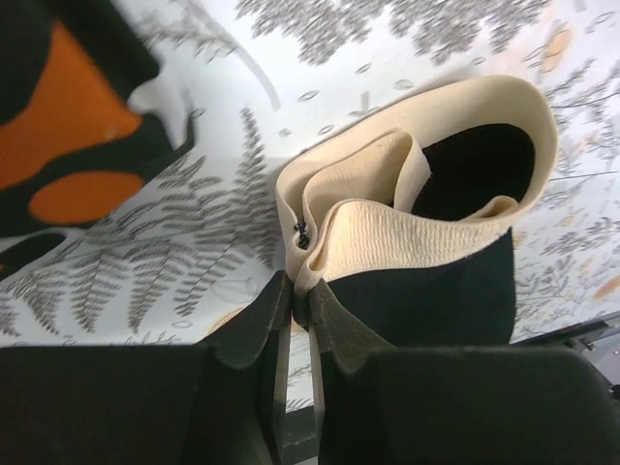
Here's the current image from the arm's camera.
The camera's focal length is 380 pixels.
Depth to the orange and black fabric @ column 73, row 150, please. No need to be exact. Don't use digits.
Three inches.
